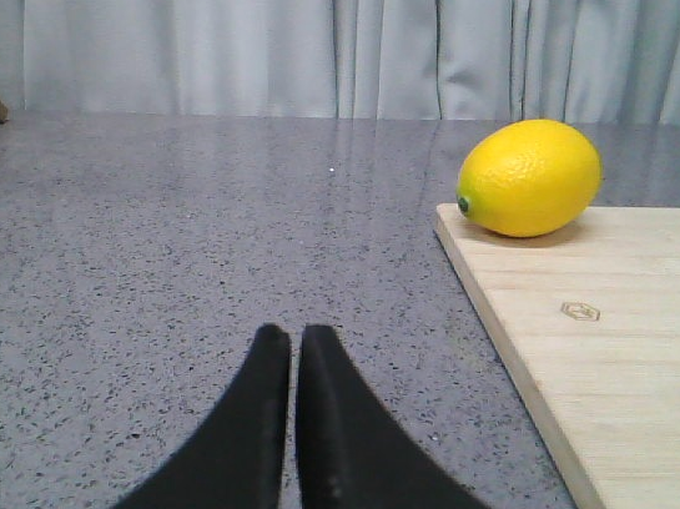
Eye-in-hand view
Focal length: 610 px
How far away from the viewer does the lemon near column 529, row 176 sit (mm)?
337
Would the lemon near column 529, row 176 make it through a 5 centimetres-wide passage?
no
